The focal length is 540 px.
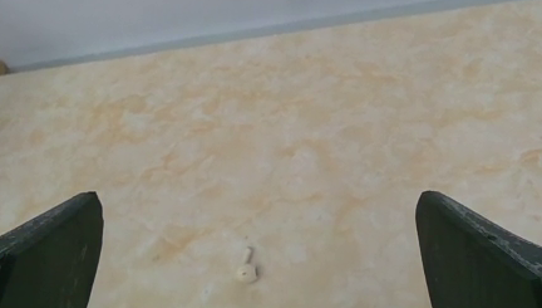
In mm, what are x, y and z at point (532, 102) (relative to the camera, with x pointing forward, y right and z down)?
(444, 217, -43)

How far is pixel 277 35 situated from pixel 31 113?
0.330 m

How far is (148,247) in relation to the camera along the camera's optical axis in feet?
1.647

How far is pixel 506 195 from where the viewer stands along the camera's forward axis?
1.343 ft

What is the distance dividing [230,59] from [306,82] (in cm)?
10.7

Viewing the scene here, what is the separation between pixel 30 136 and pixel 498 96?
0.524m

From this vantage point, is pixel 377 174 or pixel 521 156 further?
pixel 377 174

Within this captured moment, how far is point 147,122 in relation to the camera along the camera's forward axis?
1.951 feet

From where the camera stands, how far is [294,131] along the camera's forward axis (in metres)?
0.516

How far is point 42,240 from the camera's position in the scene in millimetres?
107

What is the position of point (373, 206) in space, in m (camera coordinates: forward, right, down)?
(0.444, 0.083, 0.042)

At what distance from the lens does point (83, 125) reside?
633mm

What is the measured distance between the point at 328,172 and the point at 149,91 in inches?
10.10

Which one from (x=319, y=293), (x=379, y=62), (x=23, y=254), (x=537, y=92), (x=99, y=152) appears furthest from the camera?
(x=99, y=152)

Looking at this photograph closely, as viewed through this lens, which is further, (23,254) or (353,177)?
(353,177)

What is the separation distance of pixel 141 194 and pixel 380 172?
23.7cm

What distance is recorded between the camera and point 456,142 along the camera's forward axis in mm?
449

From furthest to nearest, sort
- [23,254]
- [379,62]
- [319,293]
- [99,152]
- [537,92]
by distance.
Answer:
[99,152] > [379,62] > [537,92] > [319,293] > [23,254]

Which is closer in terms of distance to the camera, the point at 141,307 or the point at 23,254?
the point at 23,254

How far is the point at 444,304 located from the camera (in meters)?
0.127

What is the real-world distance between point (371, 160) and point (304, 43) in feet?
0.565

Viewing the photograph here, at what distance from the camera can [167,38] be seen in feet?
2.254

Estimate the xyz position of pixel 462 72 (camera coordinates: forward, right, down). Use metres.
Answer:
(0.486, 0.173, -0.074)
